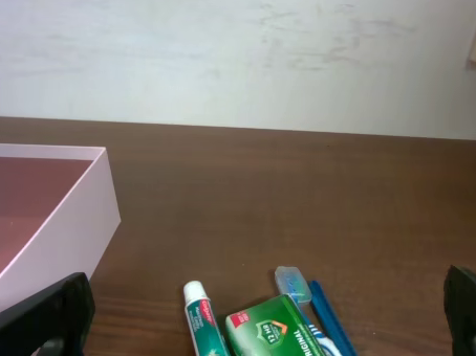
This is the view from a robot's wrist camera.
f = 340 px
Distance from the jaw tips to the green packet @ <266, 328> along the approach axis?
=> 0.100 meters.
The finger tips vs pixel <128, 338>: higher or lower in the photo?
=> Higher.
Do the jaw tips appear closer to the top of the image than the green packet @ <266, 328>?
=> Yes.
